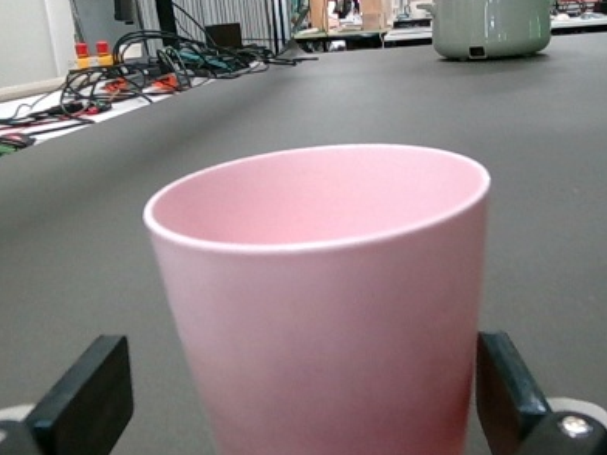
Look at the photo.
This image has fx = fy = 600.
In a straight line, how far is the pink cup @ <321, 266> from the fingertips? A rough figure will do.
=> 0.08 m
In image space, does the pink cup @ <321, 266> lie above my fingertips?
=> yes
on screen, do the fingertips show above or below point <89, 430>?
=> above
